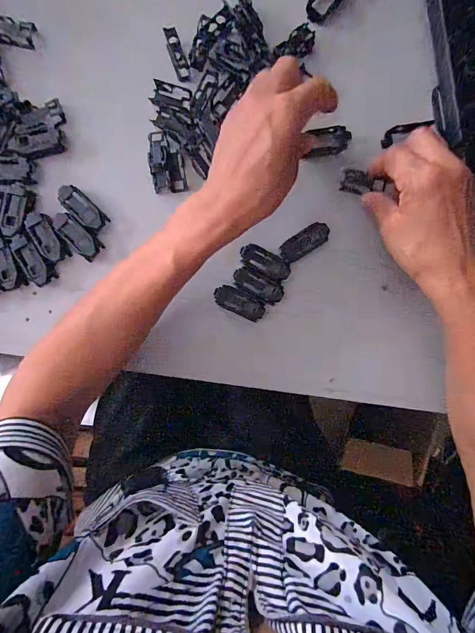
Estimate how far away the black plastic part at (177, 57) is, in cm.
30.2
